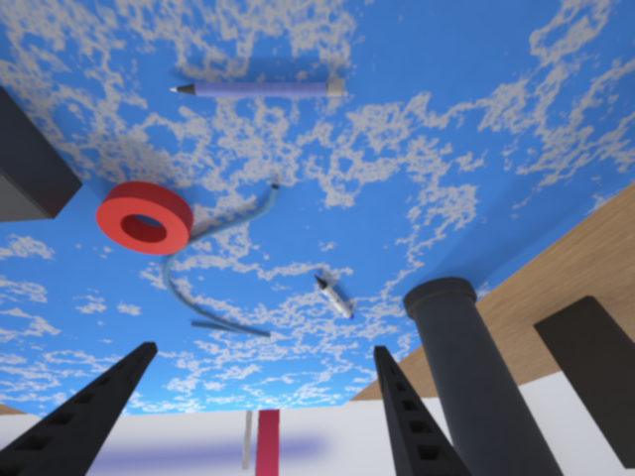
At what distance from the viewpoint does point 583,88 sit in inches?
6.71

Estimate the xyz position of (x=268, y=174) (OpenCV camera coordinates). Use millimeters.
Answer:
(-37, -48, 199)

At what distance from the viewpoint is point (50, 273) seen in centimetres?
26.5

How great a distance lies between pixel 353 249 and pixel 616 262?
2.37 m

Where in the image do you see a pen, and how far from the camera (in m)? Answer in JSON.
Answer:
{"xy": [262, 88], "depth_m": 0.150}

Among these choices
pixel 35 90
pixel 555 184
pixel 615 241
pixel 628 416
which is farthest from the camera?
pixel 628 416

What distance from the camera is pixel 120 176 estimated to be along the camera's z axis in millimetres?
191

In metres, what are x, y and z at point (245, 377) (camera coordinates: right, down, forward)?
(-0.153, 0.296, 0.567)

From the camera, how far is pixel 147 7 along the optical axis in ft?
0.41

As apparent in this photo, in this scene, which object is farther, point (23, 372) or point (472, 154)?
point (23, 372)

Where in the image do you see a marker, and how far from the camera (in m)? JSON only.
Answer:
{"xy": [334, 298], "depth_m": 0.325}

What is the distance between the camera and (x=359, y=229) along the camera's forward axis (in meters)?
0.25

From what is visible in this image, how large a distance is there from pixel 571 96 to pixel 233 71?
213 mm

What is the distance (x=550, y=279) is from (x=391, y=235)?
217.6 centimetres

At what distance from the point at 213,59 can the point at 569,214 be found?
330mm

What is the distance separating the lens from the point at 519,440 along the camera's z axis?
21.5cm

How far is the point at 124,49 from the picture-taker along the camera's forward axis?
0.14 m

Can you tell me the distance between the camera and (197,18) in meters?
0.13

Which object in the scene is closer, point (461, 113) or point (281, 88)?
point (281, 88)
